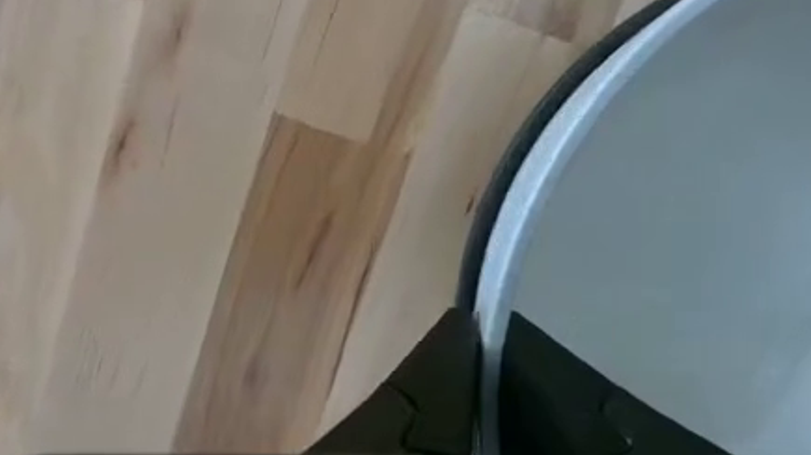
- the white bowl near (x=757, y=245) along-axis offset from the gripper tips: 1.2 in.
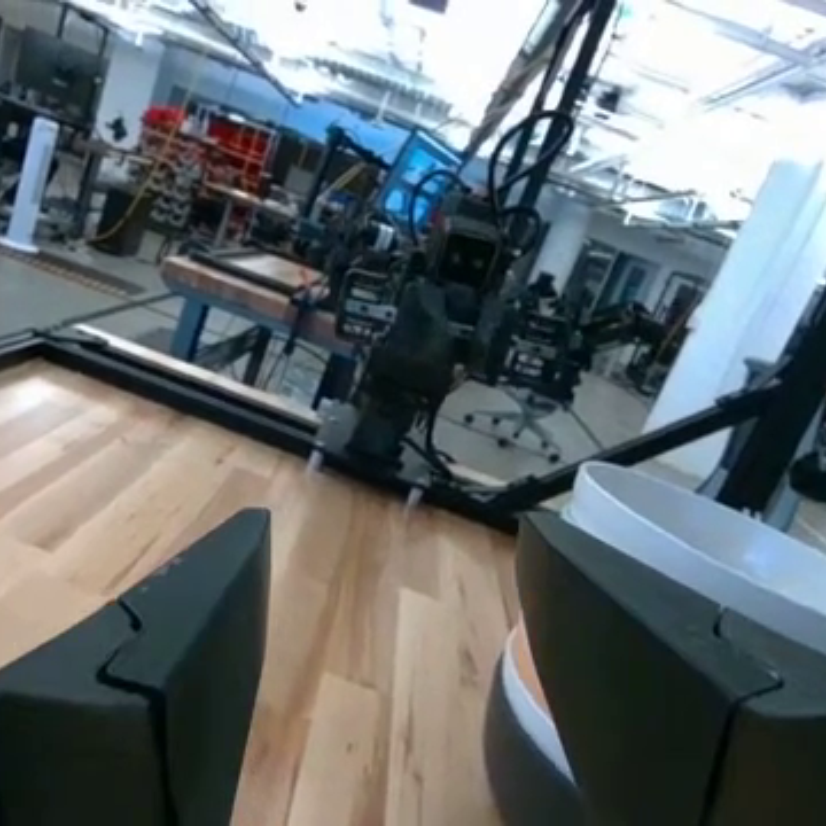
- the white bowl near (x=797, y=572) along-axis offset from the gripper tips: 8.5 in.
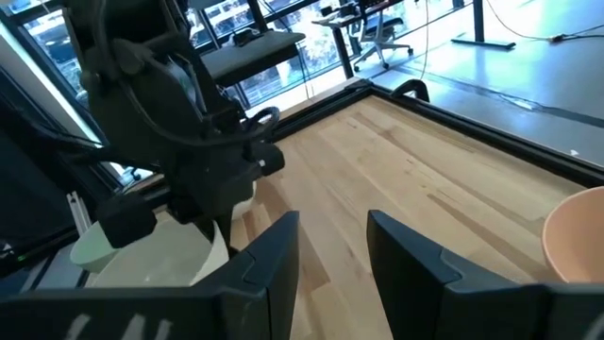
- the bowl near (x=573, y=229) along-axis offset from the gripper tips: 5.6 in.
